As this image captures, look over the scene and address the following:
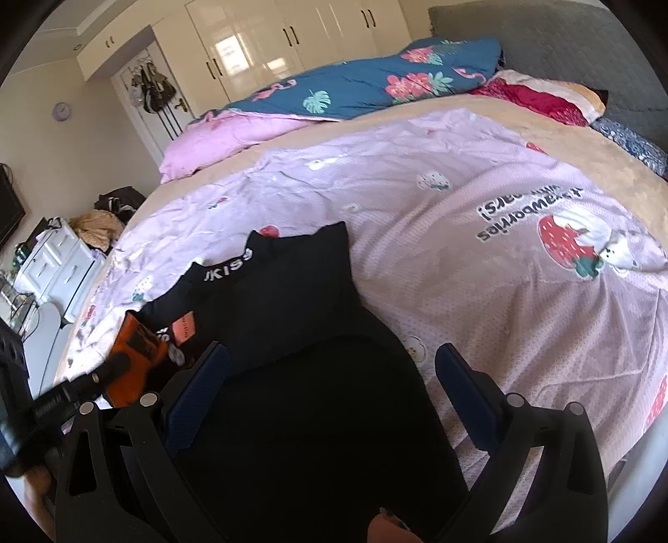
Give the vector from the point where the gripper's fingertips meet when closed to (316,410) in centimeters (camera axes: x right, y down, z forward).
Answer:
(-1.4, 7.6, 6.1)

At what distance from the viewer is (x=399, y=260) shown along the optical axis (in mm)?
293

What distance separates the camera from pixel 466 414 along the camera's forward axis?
7.5 centimetres

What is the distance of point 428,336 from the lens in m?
0.208

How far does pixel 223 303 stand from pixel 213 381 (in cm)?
25.2

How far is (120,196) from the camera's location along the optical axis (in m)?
1.622

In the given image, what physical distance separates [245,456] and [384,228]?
31.0 centimetres

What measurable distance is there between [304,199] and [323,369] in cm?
33.8

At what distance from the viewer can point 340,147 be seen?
0.563 metres

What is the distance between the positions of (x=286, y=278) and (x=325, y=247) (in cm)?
6.4

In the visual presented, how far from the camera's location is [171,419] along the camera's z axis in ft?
0.192

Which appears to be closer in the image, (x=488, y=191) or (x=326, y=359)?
(x=326, y=359)

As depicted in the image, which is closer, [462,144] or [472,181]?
[472,181]

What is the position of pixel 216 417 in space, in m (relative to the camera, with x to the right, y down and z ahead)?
(-0.117, 0.145, 0.211)

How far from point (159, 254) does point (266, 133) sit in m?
0.741

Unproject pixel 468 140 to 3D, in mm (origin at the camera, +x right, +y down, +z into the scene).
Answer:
(291, -286, 437)

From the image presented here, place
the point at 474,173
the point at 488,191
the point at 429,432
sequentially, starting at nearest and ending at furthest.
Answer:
the point at 429,432
the point at 488,191
the point at 474,173

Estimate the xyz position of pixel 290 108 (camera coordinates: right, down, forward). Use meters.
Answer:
(-0.172, -0.685, 0.888)

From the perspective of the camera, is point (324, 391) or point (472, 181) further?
point (472, 181)

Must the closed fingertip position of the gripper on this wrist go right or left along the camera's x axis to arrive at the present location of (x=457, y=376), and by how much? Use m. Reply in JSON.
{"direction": "right", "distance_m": 0.049}

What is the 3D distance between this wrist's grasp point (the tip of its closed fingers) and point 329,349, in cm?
10.4

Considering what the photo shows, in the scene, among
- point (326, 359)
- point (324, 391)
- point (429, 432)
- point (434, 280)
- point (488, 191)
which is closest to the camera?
point (429, 432)

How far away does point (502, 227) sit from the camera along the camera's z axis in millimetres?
275

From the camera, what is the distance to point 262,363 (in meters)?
0.242

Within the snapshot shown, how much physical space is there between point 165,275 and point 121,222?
5.156ft

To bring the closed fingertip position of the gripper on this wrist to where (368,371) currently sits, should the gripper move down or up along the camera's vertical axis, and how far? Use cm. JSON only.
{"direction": "down", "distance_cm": 4.4}

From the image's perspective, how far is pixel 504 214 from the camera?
0.934 ft
